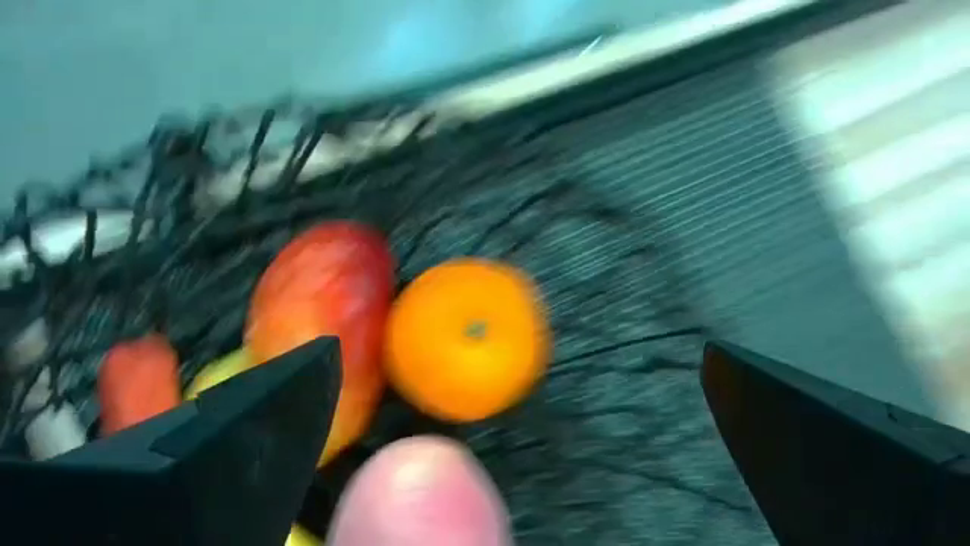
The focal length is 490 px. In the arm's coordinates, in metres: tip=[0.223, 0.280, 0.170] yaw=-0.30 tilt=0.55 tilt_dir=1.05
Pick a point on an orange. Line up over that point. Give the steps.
Orange: pixel (466, 348)
Spot straight below the gripper: (475, 367)
Gap right in the image ~ -0.005 m
Gap up in the image ~ 0.009 m
Image right, in the arm's axes = (cos(yaw), sin(yaw)) = (cos(-0.30), sin(-0.30)) = (0.955, -0.296)
Image up, in the arm's axes = (-sin(yaw), cos(yaw)) = (0.296, 0.955)
Move = gap right * image right + gap up * image up = -0.005 * (0.955, -0.296) + 0.009 * (0.296, 0.955) = (-0.002, 0.010) m
Goal = tip + move = (0.223, 0.280) + (-0.002, 0.010) = (0.221, 0.290) m
Length of the move = sqrt((-0.002)**2 + 0.010**2) = 0.010 m
Lined up to begin with (within 0.02 m)? 0.010 < 0.02, so yes
